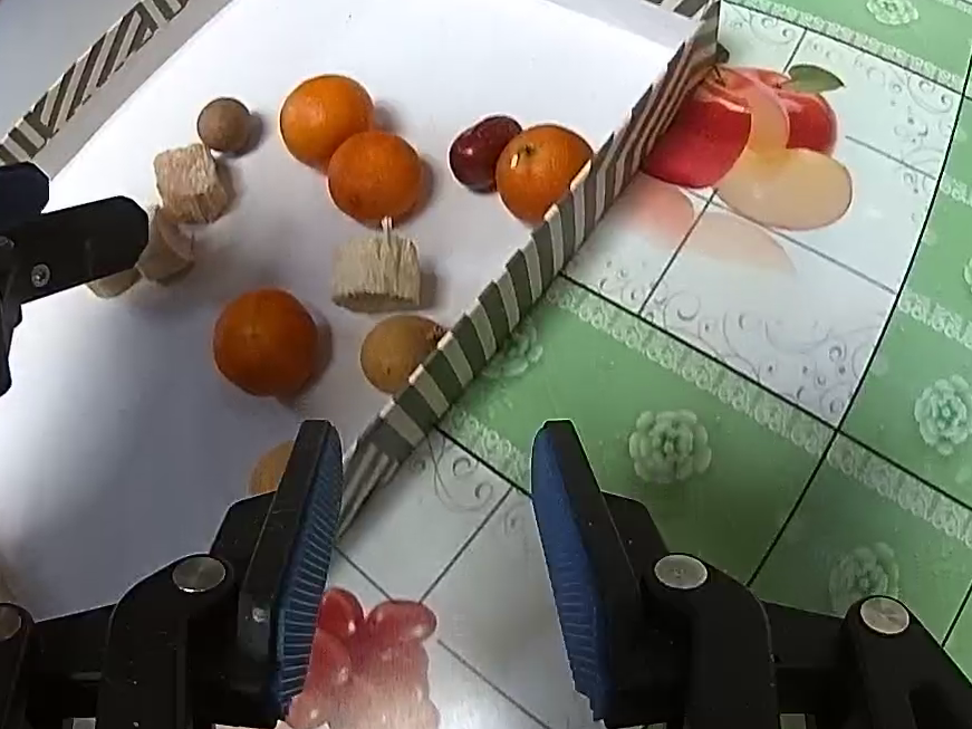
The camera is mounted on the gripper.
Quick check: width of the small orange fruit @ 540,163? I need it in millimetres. 30 mm
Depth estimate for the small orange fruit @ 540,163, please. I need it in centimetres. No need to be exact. 19 cm
